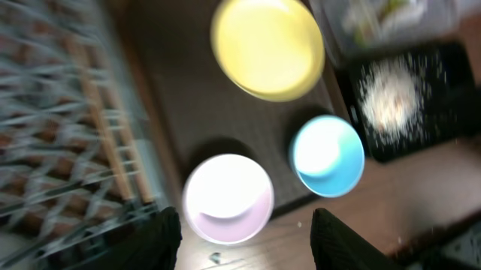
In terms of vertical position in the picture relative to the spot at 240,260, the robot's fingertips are further up.
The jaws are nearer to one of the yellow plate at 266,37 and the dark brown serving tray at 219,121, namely the dark brown serving tray.
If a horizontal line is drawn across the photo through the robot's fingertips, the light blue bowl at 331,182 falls above it.
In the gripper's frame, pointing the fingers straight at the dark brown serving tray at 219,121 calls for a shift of 3.5cm left and 7.5cm down.
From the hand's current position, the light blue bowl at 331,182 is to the right.
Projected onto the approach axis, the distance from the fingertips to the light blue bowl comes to 25.1cm.
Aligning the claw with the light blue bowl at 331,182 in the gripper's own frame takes 14.5cm right and 17.1cm down.
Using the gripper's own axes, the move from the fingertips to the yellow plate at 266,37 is 4.0cm right, 4.0cm up and 36.6cm forward.
